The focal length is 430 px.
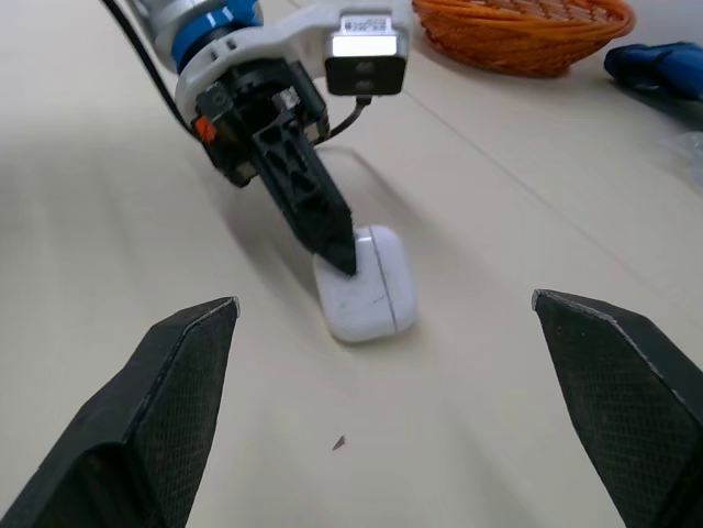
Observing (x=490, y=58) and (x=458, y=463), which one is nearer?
(x=458, y=463)

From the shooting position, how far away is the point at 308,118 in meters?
0.21

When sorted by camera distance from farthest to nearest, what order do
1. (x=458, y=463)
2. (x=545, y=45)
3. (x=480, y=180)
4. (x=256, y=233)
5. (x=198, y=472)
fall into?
(x=545, y=45) > (x=480, y=180) > (x=256, y=233) > (x=458, y=463) > (x=198, y=472)

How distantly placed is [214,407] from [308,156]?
13.8 cm

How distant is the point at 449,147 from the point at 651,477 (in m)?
0.34

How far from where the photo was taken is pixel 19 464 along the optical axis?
0.489 ft

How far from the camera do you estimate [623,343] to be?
0.233ft

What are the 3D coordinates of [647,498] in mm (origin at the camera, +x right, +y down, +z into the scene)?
(46, 37, 66)

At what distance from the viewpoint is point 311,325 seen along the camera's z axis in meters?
0.21

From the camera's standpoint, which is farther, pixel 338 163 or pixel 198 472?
pixel 338 163

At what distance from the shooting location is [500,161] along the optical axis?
371 mm

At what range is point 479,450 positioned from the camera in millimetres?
180

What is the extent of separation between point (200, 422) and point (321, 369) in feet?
0.40

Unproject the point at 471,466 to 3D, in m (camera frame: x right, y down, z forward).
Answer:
(0.049, 0.084, 0.174)

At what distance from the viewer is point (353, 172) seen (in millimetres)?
322

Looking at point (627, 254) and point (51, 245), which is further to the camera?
point (627, 254)

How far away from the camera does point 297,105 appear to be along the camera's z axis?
20.6 cm

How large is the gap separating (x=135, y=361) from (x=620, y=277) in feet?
1.00

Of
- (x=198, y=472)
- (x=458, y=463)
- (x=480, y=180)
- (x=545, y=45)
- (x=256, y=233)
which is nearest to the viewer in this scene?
(x=198, y=472)

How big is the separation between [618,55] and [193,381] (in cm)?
61.6

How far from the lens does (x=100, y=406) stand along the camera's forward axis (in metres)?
0.06

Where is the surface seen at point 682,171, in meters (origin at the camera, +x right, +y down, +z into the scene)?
(0.324, -0.090, 0.413)

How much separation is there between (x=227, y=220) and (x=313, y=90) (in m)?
0.10
